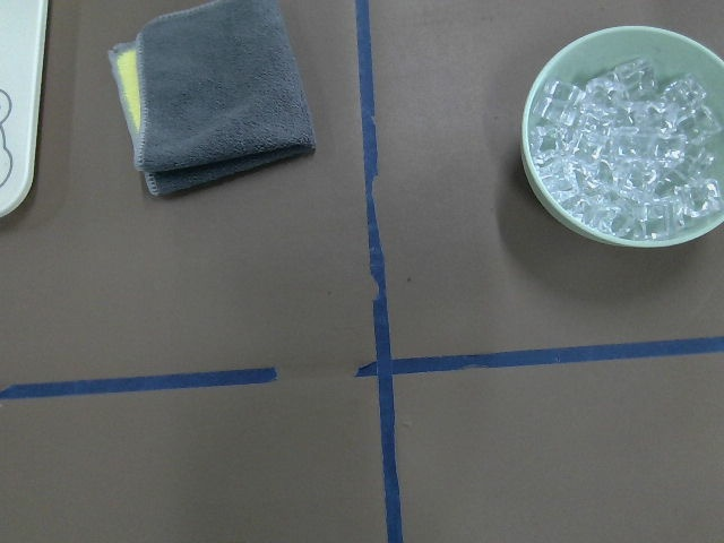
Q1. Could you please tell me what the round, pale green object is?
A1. It is a bowl filled with clear, ice-like pieces.

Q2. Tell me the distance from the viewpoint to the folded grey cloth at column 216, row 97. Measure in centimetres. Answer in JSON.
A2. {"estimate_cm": 36.7}

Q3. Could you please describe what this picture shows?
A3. A brownish-grey surface marked with strips of blue tape holds a folded grey cloth, a pale green bowl of clear ice-like pieces, and part of a white object at the left edge.

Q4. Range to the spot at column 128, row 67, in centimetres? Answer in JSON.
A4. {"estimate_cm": 38.1}

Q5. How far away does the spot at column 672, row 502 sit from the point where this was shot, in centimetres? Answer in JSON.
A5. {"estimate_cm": 32.5}

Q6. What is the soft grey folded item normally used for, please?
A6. Wiping and cleaning surfaces.

